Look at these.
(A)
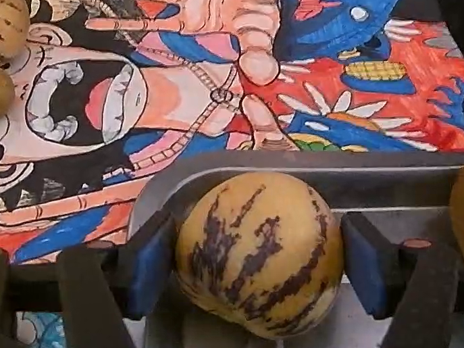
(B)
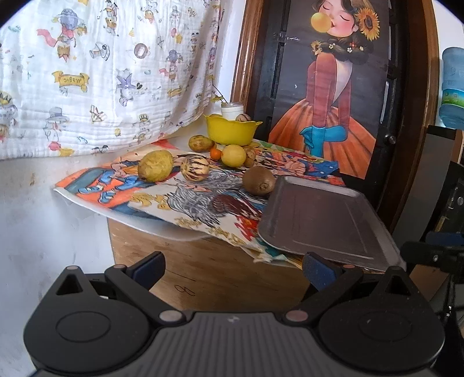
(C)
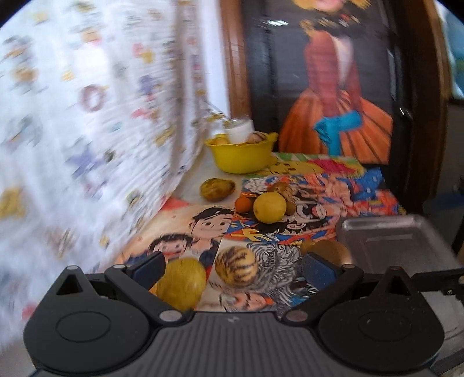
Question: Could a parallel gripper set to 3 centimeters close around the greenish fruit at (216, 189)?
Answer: no

